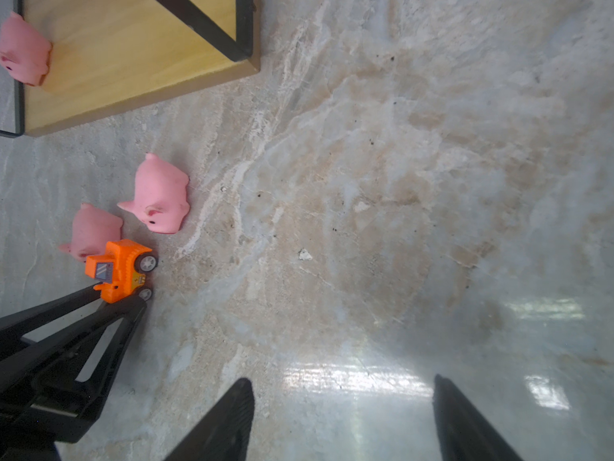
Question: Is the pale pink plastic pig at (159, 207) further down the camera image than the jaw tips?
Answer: No.

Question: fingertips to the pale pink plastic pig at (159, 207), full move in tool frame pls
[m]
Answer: I'd say 0.117 m to the left, 0.027 m up and 0.104 m forward.

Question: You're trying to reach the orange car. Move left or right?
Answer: My answer: left.

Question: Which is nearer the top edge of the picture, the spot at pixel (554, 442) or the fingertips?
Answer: The fingertips are nearer the top of the picture than the spot at pixel (554, 442).

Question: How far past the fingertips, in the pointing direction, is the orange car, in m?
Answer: 0.106 m or so.

